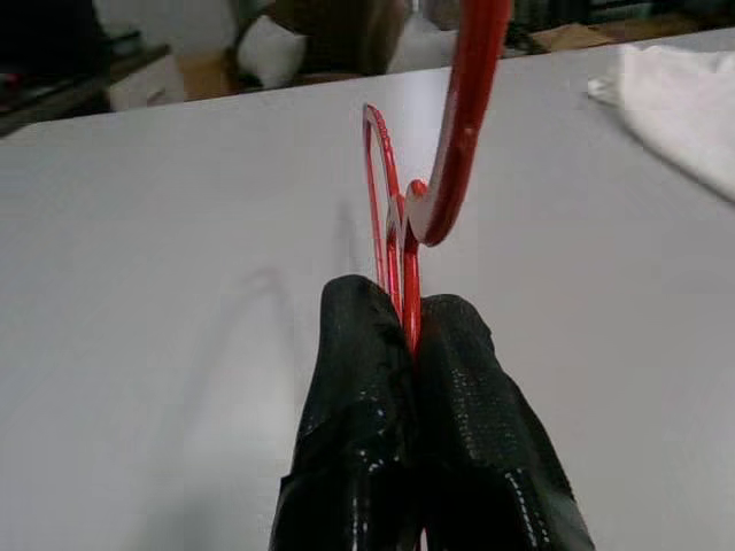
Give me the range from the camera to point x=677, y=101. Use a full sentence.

From the lens, point x=677, y=101 is about 14.9in away.

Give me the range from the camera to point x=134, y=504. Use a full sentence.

From the lens, point x=134, y=504 is about 6.1in away.

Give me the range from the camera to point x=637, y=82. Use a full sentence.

From the lens, point x=637, y=82 is about 16.0in away.

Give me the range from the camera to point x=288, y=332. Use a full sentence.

From the lens, point x=288, y=332 is about 8.5in away.

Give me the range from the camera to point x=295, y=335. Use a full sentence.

From the lens, point x=295, y=335 is about 8.4in away.

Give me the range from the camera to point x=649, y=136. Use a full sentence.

From the lens, point x=649, y=136 is about 13.6in away.

